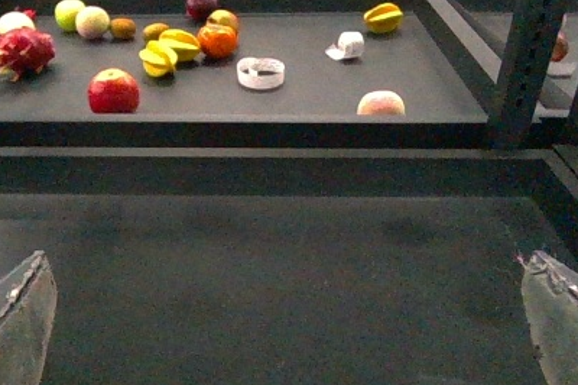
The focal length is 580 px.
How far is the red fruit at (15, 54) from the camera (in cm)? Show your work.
Physical size ≈ 8.7 cm
Edges: (8, 32), (22, 73)
Size in the image = √((22 − 8)² + (73 − 32)²) = 43 px
Distance = focal length × physical size ÷ size in the image = 580 × 8.7 ÷ 43 = 117.3 cm
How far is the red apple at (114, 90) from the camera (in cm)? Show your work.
Physical size ≈ 8.8 cm
Edges: (87, 90), (137, 90)
Size in the image = 137 − 87 = 50 px
Distance = focal length × physical size ÷ size in the image = 580 × 8.8 ÷ 50 = 102.1 cm
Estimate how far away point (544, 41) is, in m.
0.75
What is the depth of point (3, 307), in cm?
8.2
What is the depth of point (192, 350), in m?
0.62
